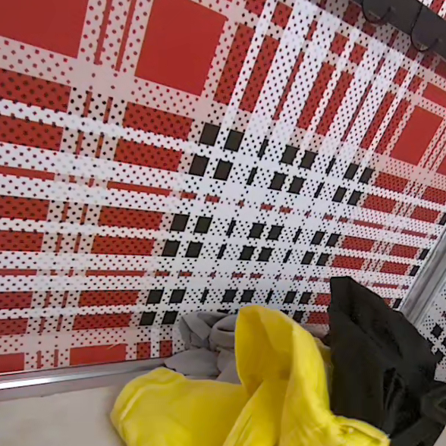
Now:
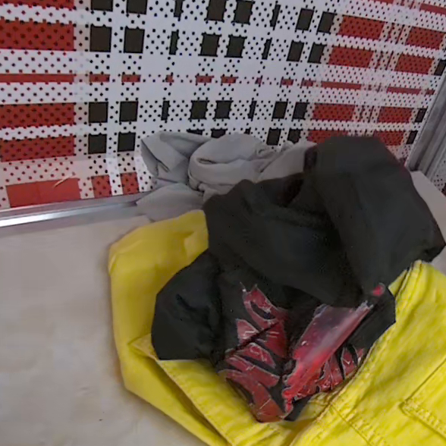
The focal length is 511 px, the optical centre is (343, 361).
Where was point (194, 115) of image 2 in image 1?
[225, 299]
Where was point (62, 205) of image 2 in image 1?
[110, 364]
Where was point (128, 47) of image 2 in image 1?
[188, 253]
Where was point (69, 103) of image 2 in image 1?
[135, 290]
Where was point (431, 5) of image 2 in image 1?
[409, 230]
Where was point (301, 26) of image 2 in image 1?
[314, 242]
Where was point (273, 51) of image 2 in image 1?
[291, 257]
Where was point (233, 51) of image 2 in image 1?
[262, 257]
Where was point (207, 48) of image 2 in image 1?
[244, 255]
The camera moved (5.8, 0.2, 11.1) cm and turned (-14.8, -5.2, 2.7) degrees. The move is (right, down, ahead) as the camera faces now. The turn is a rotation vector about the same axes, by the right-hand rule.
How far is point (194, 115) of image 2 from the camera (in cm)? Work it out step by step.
Same point in image 1: (225, 299)
Lens distortion: small, but non-square pixels can throw off triangulation
Estimated depth: about 57.1 cm
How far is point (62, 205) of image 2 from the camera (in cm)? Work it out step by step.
Same point in image 1: (110, 364)
Lens distortion: small, but non-square pixels can throw off triangulation
Estimated depth: about 53.5 cm
